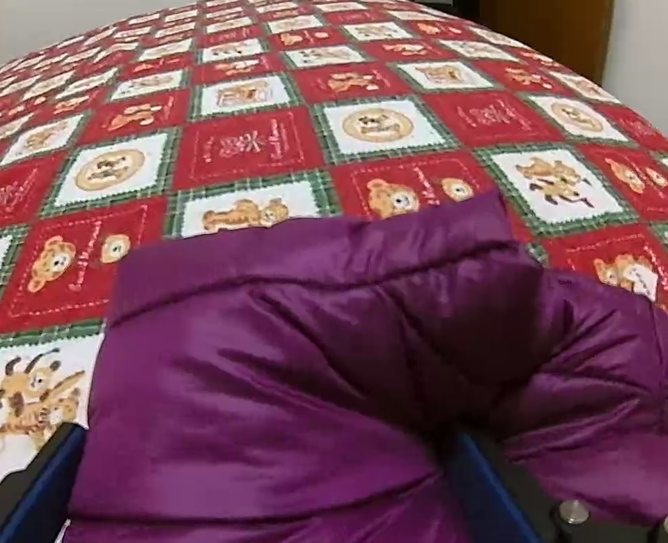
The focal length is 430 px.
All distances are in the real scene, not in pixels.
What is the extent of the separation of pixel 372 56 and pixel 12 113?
1.592 feet

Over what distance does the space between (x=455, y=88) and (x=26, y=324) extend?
0.387 metres

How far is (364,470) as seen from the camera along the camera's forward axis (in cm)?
9.1

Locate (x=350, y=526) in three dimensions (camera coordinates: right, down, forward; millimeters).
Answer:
(5, 54, 81)

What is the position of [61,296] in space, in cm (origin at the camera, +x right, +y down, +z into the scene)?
(-14.2, 1.1, 19.2)

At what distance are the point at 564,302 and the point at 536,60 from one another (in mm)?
504

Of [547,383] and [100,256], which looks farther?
[100,256]

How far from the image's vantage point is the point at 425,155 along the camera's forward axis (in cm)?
27.7

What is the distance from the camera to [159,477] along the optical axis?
7.5 centimetres

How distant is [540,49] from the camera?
2.050m

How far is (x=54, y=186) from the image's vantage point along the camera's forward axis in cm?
26.9

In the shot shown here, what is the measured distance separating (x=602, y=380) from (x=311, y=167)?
210mm

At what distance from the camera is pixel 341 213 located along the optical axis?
230 mm

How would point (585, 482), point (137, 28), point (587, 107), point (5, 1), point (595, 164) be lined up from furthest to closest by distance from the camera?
1. point (5, 1)
2. point (137, 28)
3. point (587, 107)
4. point (595, 164)
5. point (585, 482)

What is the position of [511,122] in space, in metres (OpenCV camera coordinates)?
(0.150, -0.123, 0.318)

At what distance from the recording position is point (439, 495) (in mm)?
95

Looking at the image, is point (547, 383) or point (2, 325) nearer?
point (547, 383)

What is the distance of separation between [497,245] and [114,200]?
0.786 feet

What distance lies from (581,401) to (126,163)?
0.310 m

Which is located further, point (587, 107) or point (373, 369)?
point (587, 107)

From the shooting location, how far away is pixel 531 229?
226mm

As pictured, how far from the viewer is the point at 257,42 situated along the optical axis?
1.680 ft

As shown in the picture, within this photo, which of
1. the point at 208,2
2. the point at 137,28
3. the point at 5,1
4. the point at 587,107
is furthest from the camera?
the point at 5,1
